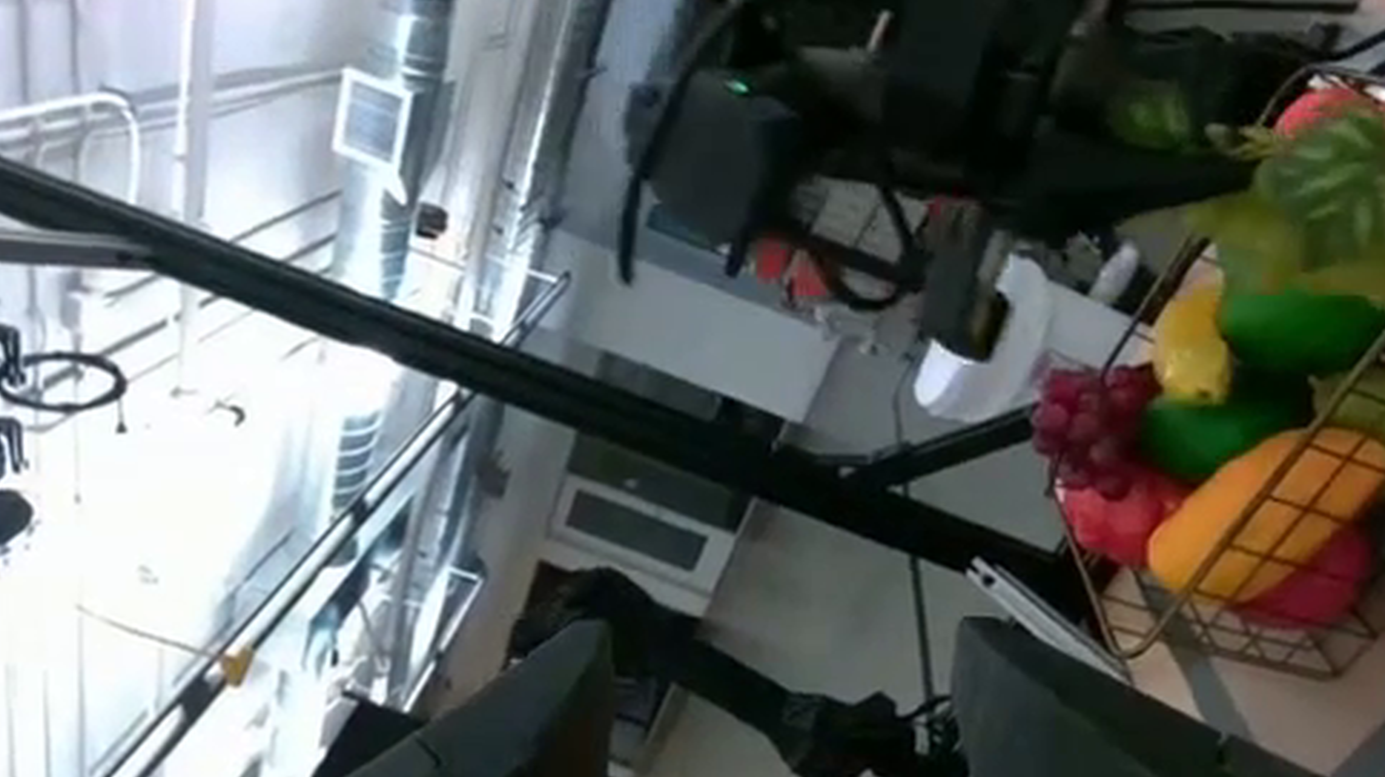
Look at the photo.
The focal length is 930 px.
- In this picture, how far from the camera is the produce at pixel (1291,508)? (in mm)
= 424
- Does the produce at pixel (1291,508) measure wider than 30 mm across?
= yes
